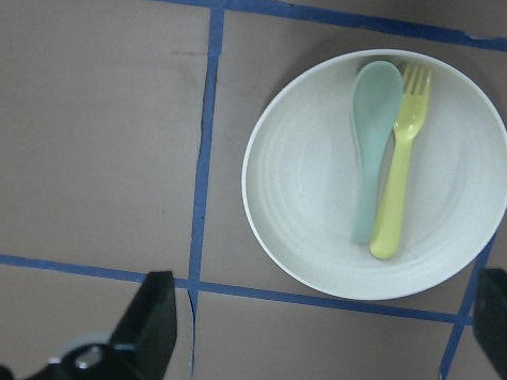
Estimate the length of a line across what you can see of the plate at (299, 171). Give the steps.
Actual size ≈ 20.0 cm
Edges: (376, 50), (376, 299)
Apparent size = 299 - 50 = 249 px
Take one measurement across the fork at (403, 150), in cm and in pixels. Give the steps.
Actual size ≈ 15.7 cm
Edges: (383, 258), (420, 65)
Apparent size = √((420 - 383)² + (258 - 65)²) = 197 px
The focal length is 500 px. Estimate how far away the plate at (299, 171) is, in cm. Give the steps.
Distance = focal length × actual size / apparent size = 500 × 20.0 / 249 = 40.2 cm
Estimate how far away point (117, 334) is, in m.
0.110
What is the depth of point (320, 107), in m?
0.375
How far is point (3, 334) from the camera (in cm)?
45.4
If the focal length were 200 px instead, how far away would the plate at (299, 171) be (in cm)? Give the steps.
Distance = focal length × actual size / apparent size = 200 × 20.0 / 249 = 16.1 cm
